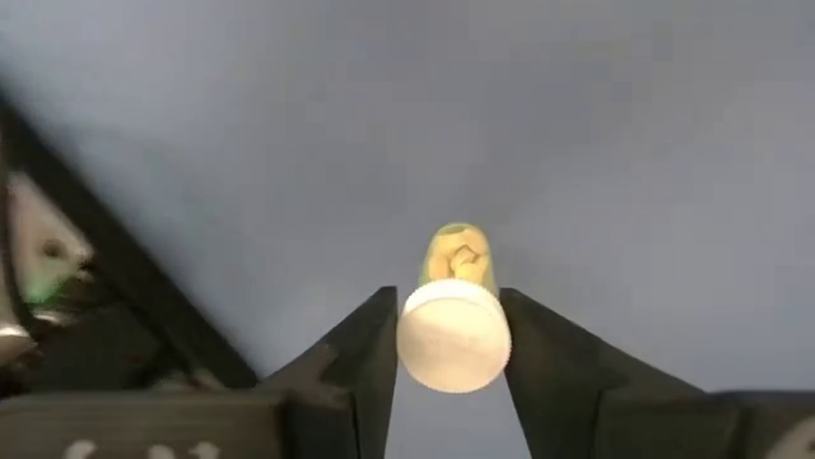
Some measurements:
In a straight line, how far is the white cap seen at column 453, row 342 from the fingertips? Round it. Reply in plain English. The separation between the fingertips and the white cap seen at column 453, row 342 measures 2 centimeters.
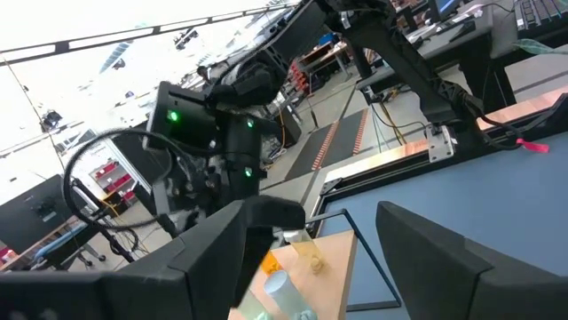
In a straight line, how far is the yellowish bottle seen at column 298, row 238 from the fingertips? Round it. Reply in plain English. The separation between the fingertips and the yellowish bottle seen at column 298, row 238 measures 23 centimeters.
